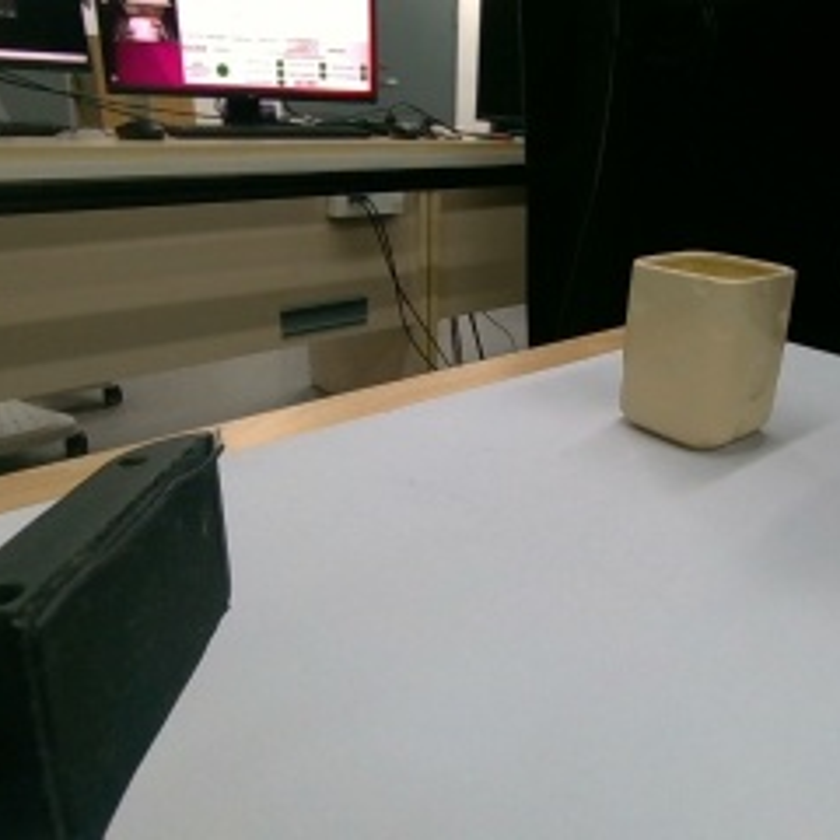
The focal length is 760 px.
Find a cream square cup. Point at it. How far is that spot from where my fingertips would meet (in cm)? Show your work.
Where the fingertips would meet: pixel (545, 470), depth ≈ 11.4 cm
Cream square cup: pixel (708, 299), depth ≈ 43.8 cm
Ahead = object depth − fingertip depth = 43.8 − 11.4 = 32.4 cm
Right of the fingertips ≈ 12.2 cm
Down from the fingertips ≈ -7.7 cm
Straight-line distance = √(ahead² + right² + down²) = √(32.4² + 12.2² + (-7.7)²) = 35.5 cm
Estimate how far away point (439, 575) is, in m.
0.346
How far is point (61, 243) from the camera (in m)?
1.272
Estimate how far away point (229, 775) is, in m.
0.239
